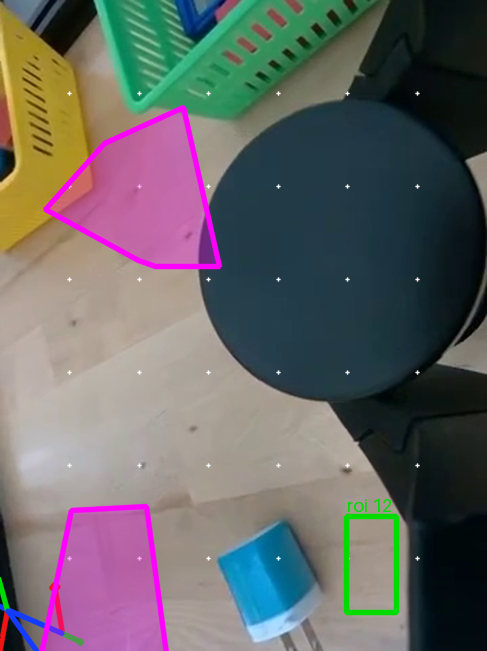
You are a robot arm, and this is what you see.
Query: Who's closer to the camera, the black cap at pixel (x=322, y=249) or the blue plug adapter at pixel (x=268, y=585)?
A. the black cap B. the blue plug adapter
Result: A
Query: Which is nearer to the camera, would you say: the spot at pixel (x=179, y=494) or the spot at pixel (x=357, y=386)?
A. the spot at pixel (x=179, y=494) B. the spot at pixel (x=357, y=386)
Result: B
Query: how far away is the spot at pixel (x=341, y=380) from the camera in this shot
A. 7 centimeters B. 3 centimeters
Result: A
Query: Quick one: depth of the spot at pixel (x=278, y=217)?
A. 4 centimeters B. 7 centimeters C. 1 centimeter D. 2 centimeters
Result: B
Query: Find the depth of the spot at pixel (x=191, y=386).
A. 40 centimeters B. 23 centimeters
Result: B
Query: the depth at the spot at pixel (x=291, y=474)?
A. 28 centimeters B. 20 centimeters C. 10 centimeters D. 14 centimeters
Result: B
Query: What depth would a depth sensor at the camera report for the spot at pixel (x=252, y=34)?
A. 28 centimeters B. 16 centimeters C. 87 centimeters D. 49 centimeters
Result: B
